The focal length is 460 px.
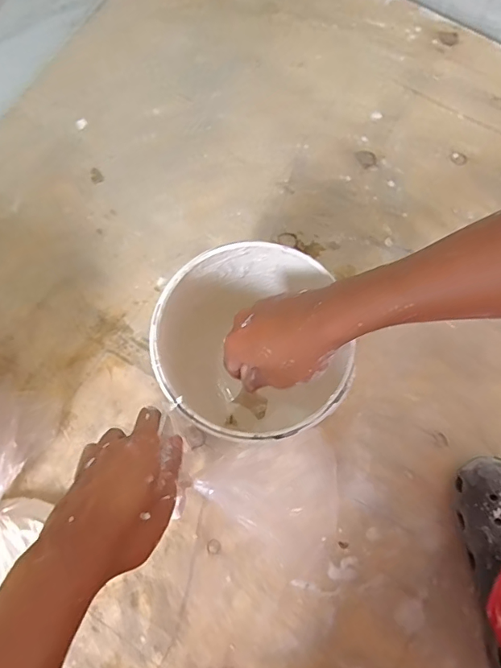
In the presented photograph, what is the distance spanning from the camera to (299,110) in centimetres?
66.6

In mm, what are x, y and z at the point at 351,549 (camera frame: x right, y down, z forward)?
(118, 251, 533)

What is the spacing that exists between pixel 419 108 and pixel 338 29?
0.174 metres

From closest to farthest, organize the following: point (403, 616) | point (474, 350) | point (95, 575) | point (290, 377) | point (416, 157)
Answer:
point (95, 575)
point (290, 377)
point (403, 616)
point (474, 350)
point (416, 157)

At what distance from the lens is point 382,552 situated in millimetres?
531

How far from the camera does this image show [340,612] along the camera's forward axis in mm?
517

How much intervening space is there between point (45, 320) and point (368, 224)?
1.488 ft

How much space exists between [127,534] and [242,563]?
0.270 meters

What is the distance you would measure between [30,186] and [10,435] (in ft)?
1.130

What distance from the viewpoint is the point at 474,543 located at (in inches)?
19.86

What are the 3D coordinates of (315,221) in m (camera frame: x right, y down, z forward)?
(0.089, -0.155, 0.630)

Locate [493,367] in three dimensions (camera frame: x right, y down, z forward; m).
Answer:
(0.307, 0.042, 0.578)

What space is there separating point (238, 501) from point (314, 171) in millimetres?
453

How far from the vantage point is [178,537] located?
1.755ft

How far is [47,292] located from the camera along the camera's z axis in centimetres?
60.8

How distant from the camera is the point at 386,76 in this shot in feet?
2.203

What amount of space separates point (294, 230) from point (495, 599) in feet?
1.559

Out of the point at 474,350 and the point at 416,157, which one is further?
the point at 416,157

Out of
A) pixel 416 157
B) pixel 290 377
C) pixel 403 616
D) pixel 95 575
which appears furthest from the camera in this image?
pixel 416 157

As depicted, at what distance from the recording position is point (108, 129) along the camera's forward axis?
0.660 meters

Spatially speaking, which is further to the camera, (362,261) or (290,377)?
(362,261)

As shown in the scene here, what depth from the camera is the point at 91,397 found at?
0.574 metres

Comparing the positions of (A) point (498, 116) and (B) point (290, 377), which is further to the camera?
(A) point (498, 116)
